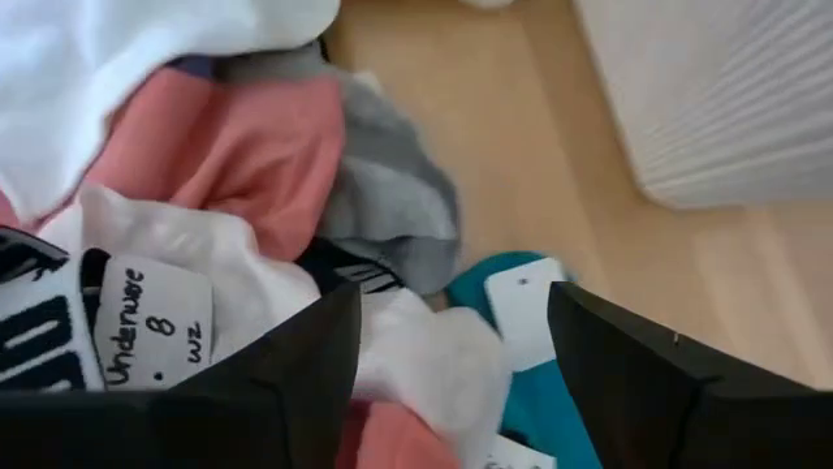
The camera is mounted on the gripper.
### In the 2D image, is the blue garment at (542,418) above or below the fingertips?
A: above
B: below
B

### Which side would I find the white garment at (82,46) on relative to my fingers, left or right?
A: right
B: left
B

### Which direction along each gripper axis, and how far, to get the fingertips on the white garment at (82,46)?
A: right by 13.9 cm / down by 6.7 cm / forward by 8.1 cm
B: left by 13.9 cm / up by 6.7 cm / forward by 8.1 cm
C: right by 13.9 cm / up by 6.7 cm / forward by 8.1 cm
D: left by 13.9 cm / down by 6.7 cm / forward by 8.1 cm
B

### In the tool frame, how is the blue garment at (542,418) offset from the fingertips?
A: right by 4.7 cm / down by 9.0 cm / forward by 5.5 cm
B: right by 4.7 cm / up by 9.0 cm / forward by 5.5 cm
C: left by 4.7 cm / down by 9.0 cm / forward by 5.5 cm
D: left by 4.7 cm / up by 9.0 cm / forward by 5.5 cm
A

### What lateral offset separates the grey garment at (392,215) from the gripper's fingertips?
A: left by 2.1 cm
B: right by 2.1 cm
A

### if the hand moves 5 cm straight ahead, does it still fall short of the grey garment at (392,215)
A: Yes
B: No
A

